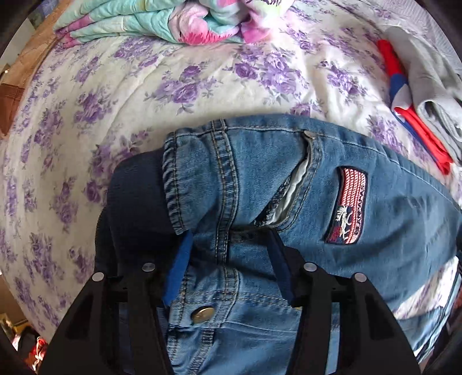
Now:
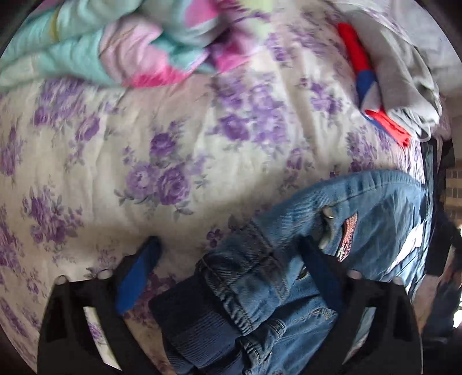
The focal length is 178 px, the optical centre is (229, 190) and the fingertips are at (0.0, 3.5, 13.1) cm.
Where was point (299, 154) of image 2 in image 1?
[307, 108]
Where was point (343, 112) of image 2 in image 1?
[366, 98]
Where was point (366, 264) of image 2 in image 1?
[384, 265]
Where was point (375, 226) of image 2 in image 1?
[398, 219]
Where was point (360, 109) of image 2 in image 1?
[391, 107]
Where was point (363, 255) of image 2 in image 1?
[381, 250]
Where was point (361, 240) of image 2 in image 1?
[379, 228]
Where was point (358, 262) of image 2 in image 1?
[374, 255]
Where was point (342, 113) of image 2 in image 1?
[364, 98]
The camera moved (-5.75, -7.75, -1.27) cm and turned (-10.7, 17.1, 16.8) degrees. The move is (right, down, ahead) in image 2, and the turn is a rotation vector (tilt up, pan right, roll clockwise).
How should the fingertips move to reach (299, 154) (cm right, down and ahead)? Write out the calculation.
In image 1: (307, 108)
Lens distortion: too large to triangulate
Depth by eye: about 13.6 cm
Right of the camera: about 5.7 cm
Down from the camera: about -2.9 cm
From the fingertips = (right, down, depth) - fingertips = (5.7, -2.9, 13.6) - (0.0, 3.5, 13.1) = (5.7, -6.4, 0.5) cm
Is that point where the fingertips would close? no
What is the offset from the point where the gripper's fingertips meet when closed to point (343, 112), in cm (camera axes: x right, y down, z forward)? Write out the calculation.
In image 1: (366, 98)
Lens distortion: too large to triangulate
Depth by eye: about 16.1 cm
Right of the camera: about 13.2 cm
Down from the camera: about -8.9 cm
From the fingertips = (right, down, depth) - fingertips = (13.2, -8.9, 16.1) - (0.0, 3.5, 13.1) = (13.2, -12.4, 3.0) cm
Is that point where the fingertips would close? no
